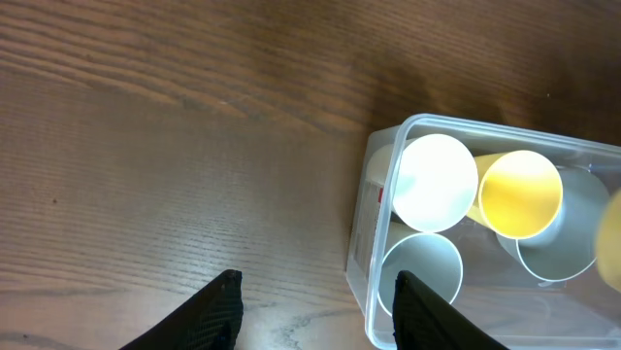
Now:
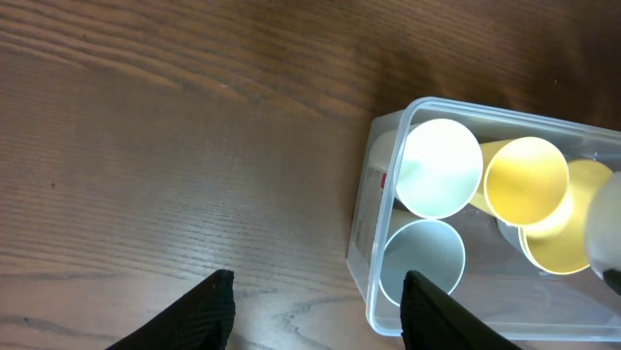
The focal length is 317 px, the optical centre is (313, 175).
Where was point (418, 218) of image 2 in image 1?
[415, 231]
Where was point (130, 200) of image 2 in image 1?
[131, 216]
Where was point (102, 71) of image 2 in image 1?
[104, 89]
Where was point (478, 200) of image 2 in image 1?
[474, 213]
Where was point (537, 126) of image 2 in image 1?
[531, 141]
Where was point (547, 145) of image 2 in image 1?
[541, 158]
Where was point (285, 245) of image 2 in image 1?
[284, 259]
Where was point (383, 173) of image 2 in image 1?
[380, 187]
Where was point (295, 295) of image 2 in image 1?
[294, 308]
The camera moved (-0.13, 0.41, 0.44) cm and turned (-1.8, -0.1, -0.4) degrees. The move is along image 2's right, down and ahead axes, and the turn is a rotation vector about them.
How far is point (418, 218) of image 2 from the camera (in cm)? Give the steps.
In image 1: (415, 231)
Lens distortion: small
Corrected for the turn = (415, 231) rotated by (1.8, 0.1, 0.4) degrees = (415, 222)
Shift in y = 222 - 218 = 4 px, too small to triangulate
Depth ≈ 25.5 cm
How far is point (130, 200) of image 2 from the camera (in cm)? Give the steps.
In image 1: (131, 216)
Lens distortion: small
Corrected for the turn = (131, 216) rotated by (1.8, 0.1, 0.4) degrees = (132, 205)
Shift in y = 205 - 200 = 5 px, too small to triangulate
Depth ≈ 28.9 cm
